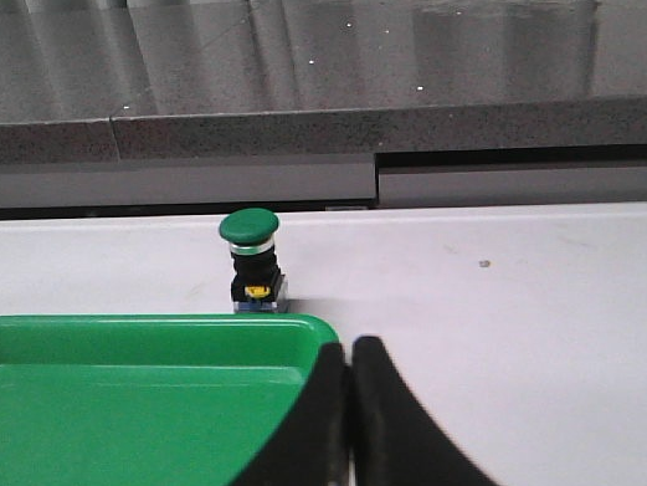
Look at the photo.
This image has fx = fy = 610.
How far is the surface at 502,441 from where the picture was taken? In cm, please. 32.0
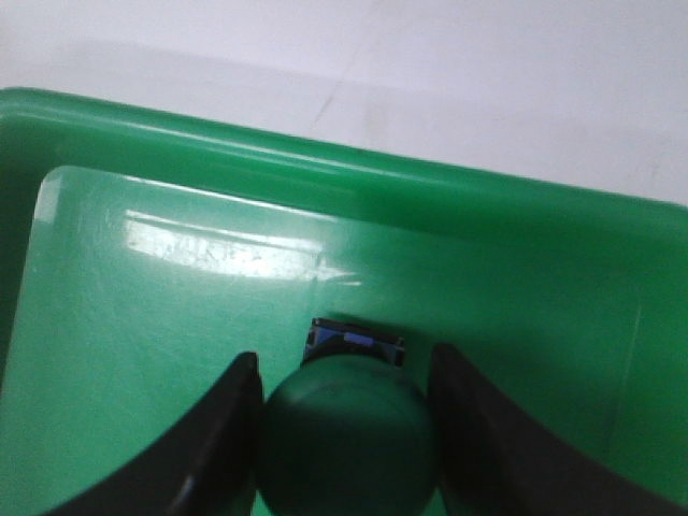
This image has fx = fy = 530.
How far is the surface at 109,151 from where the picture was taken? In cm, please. 17.6
